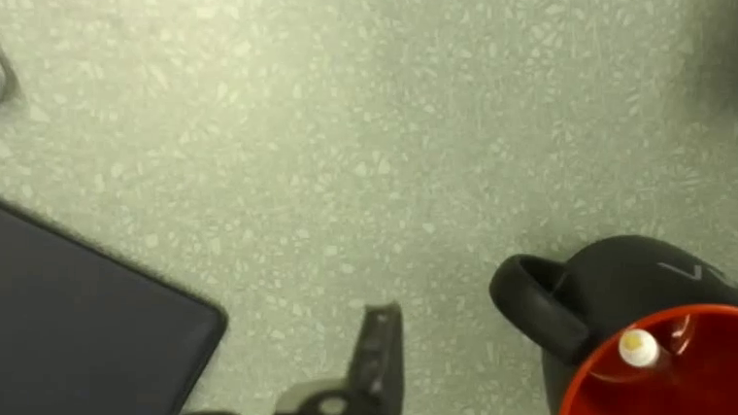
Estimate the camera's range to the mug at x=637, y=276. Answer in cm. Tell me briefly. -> I'd say 23.4 centimetres.
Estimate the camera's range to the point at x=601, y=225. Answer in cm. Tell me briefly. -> I'd say 29.0 centimetres.
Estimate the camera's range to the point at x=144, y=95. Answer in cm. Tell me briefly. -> I'd say 28.7 centimetres.
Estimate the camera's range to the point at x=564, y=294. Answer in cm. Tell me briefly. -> I'd say 26.0 centimetres.
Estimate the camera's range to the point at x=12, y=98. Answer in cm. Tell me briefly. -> I'd say 29.2 centimetres.
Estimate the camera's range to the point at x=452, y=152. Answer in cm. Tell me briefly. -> I'd say 28.5 centimetres.
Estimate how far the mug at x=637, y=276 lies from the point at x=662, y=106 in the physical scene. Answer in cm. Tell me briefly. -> approx 7.9 centimetres
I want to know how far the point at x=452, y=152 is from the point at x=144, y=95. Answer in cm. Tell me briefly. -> That's roughly 12.1 centimetres.
